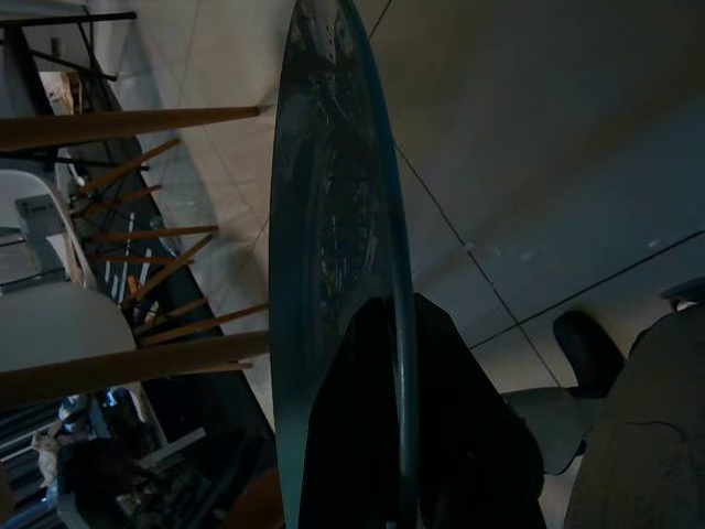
**Question:** camera to the point at (422,182) distance pls
A. 80.4 cm B. 140.7 cm
**Answer:** A. 80.4 cm

**Question:** Distance of the point at (676,257) from the lens?
A. 87.7 cm B. 54.5 cm
**Answer:** B. 54.5 cm

**Question:** Work out how far the point at (311,207) is from the camera's viewpoint.
A. 18.8 cm B. 7.0 cm C. 11.5 cm
**Answer:** A. 18.8 cm

**Question:** Is the point at (447,241) at less than 38 cm from the camera?
A. Yes B. No
**Answer:** B. No

**Question:** depth of the point at (529,311)
A. 124.7 cm B. 391.2 cm C. 70.4 cm D. 220.8 cm
**Answer:** C. 70.4 cm

**Question:** How far does the camera sit from the point at (476,228)?
A. 35.6 cm B. 74.3 cm
**Answer:** B. 74.3 cm

**Question:** Is the point at (422,175) out past 100 cm from the camera?
A. Yes B. No
**Answer:** B. No

